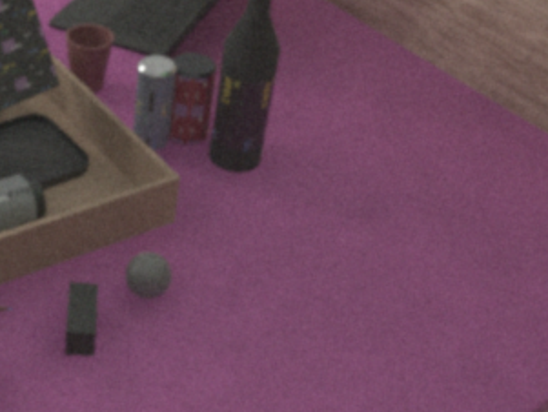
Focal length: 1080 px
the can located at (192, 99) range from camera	1.54 m.
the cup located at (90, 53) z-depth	1.60 m.
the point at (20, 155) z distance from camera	1.50 m.
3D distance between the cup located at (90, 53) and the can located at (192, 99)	0.19 m.
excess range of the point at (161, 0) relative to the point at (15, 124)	0.35 m.
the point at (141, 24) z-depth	1.82 m.
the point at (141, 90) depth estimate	1.51 m.
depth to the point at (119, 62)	1.74 m.
